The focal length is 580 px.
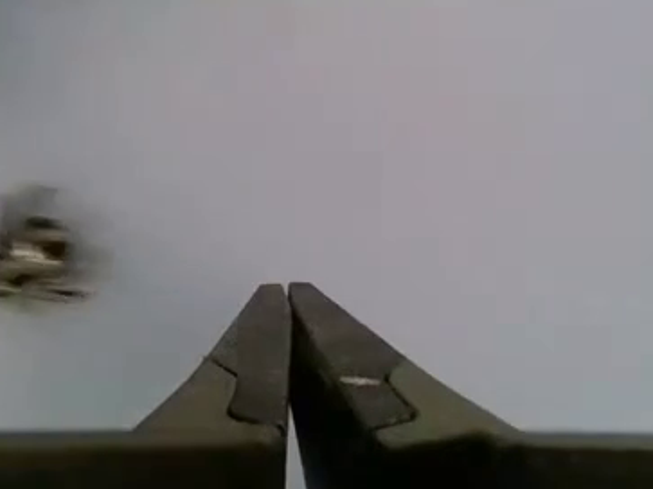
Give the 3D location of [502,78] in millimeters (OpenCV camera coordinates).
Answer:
(43, -42, 154)

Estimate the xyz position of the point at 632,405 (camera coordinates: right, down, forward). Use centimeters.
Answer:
(8.1, 4.3, 17.4)

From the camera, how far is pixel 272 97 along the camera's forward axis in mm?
136

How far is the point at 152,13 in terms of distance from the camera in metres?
0.125

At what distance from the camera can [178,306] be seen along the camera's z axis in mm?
133

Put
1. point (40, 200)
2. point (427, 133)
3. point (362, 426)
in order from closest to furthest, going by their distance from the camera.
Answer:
point (362, 426), point (40, 200), point (427, 133)

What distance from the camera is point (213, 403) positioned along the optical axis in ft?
0.205

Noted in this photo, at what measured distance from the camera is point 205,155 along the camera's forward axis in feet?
0.432

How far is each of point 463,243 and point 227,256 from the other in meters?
0.060

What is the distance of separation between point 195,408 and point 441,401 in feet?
0.087

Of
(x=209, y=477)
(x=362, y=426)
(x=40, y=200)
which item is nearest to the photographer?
(x=209, y=477)

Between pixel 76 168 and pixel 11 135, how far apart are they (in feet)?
0.050

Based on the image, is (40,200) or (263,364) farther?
(40,200)

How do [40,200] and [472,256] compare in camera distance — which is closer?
[40,200]

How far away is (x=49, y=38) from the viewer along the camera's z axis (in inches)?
4.65

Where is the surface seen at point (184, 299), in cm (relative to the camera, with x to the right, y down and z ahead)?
(-3.3, 1.3, 13.3)

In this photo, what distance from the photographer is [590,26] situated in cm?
16.0

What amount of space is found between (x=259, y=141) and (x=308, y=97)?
0.016 metres

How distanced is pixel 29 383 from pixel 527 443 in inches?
4.62

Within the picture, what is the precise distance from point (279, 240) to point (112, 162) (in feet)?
0.140

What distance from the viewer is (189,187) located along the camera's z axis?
13.1cm

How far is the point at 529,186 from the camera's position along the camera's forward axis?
159 millimetres

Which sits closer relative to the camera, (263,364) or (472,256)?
(263,364)
